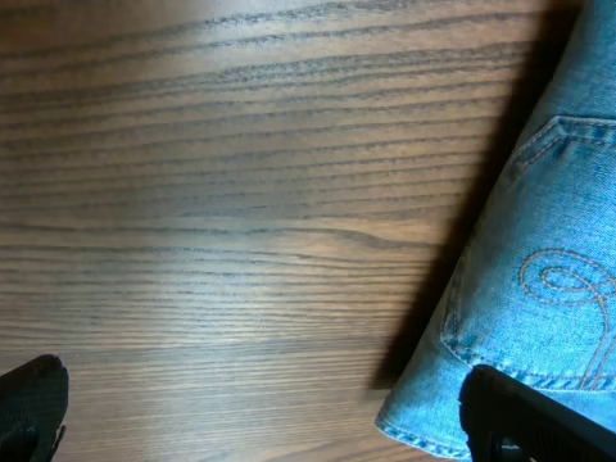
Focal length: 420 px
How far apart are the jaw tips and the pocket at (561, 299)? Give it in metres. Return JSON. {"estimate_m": 0.153}
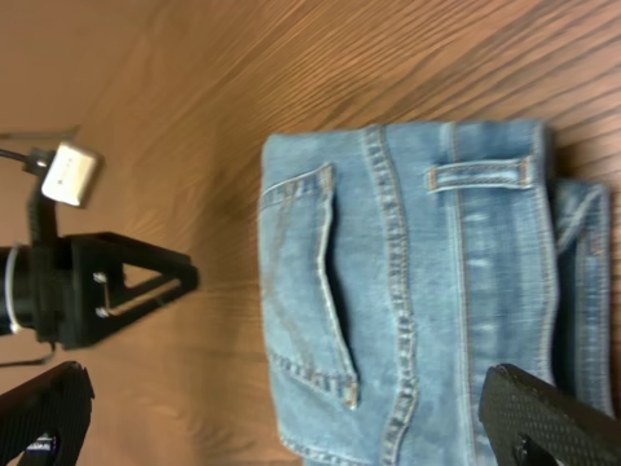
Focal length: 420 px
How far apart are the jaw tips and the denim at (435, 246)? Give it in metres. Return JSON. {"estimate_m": 0.126}
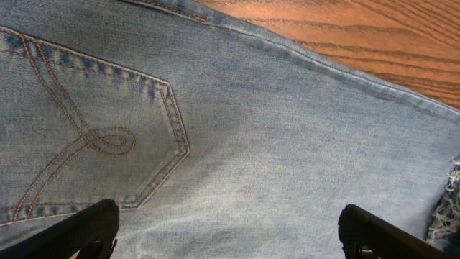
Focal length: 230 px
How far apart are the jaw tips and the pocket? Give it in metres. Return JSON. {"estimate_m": 0.144}
